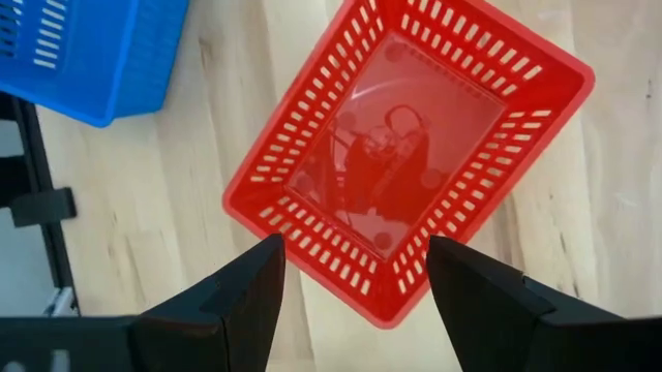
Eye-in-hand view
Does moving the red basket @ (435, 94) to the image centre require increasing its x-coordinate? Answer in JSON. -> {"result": "no"}
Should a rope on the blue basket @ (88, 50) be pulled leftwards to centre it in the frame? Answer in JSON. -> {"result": "no"}
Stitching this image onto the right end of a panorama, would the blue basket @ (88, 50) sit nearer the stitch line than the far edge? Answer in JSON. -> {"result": "yes"}
